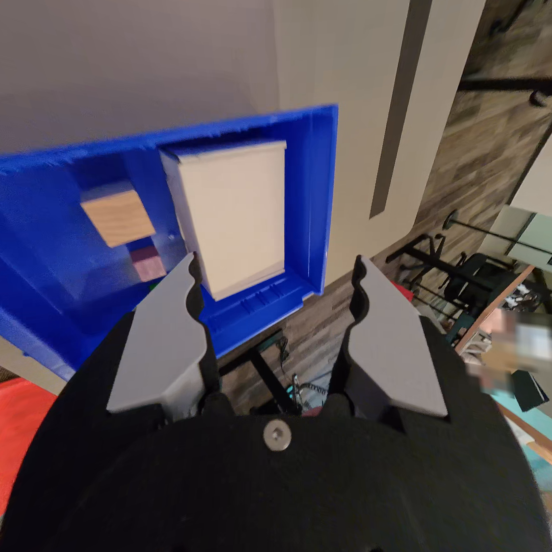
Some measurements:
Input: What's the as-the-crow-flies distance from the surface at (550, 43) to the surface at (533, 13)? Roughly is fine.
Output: 0.6 m
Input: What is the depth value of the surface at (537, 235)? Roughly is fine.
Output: 3.7 m
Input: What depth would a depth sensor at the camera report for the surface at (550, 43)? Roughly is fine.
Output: 1.9 m
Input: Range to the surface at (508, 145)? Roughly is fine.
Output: 2.5 m
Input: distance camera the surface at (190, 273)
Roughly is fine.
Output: 0.1 m
